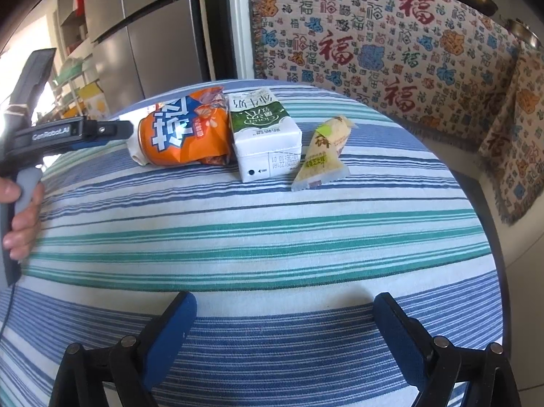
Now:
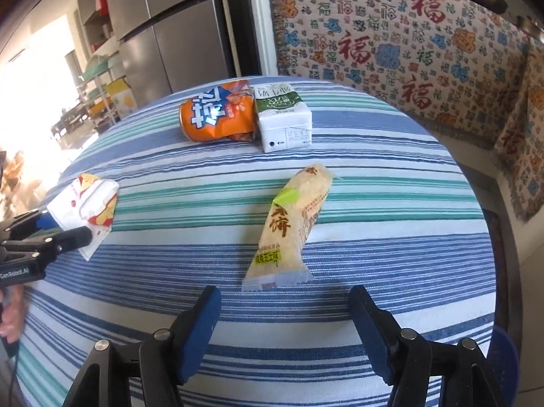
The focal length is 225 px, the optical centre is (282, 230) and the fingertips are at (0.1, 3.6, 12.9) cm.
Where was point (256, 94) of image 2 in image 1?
[231, 104]
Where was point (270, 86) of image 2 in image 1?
[248, 93]
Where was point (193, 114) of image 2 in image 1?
[155, 133]
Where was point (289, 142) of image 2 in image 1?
[273, 169]
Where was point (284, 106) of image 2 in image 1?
[266, 122]
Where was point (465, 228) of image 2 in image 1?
[476, 269]
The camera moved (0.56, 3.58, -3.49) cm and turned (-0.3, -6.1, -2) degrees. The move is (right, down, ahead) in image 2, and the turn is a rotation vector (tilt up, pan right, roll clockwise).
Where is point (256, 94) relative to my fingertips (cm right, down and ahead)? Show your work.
Match in image 1: (231, 104)
Lens distortion: too large to triangulate
Depth ≈ 22.0 cm
Right of the camera ≈ -3.0 cm
Down from the camera ≈ -15.6 cm
Offset = (right, down, depth) − fingertips = (-3.0, -15.6, 22.0) − (0.1, 3.6, 12.9) = (-3.1, -19.2, 9.1) cm
Would closing now pinch that exact spot? no
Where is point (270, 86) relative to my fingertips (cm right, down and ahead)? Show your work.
Match in image 1: (248, 93)
Lens distortion: too large to triangulate
Depth ≈ 24.0 cm
Right of the camera ≈ -1.5 cm
Down from the camera ≈ -18.3 cm
Offset = (right, down, depth) − fingertips = (-1.5, -18.3, 24.0) − (0.1, 3.6, 12.9) = (-1.6, -21.9, 11.1) cm
Would closing now pinch that exact spot? no
